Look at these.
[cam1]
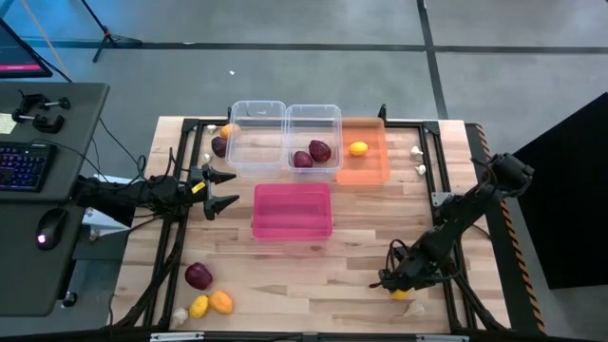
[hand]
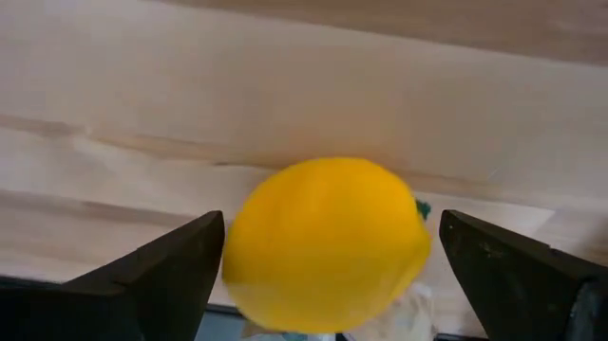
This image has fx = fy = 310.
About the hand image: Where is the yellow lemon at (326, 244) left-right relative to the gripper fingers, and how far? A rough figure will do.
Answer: 6 millimetres left
